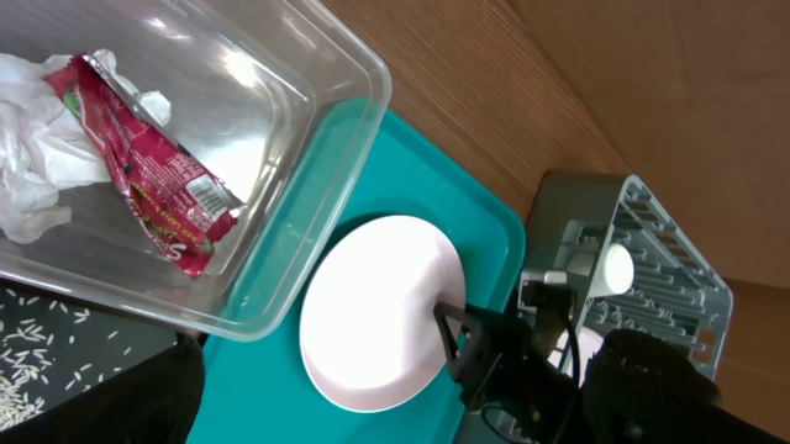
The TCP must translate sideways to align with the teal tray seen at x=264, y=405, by 0.110 m left.
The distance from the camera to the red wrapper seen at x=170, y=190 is 0.256 m.
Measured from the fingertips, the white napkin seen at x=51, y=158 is 0.232 m away.
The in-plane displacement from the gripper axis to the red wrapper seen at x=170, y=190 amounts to 0.145 m left and 0.021 m down.
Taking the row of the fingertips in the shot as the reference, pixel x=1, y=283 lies above it.
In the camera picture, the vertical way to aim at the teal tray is down.
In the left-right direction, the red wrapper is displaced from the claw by 0.145 m left.
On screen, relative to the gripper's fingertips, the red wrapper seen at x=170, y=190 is higher.
